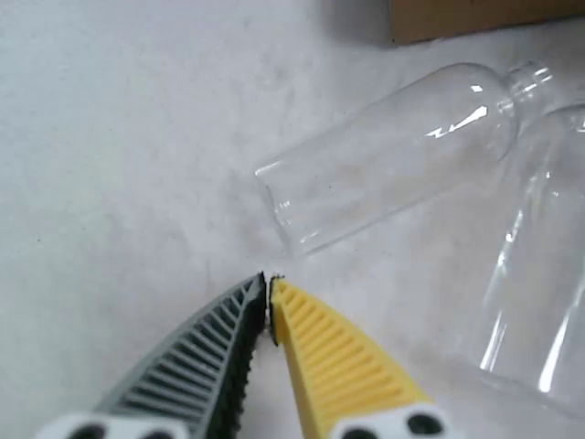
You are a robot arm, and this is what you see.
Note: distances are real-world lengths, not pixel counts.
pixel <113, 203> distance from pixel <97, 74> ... 0.09 m
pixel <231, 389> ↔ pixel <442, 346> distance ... 0.08 m
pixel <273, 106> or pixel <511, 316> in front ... pixel <511, 316>
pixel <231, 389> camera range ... 0.09 m
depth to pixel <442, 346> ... 0.14 m
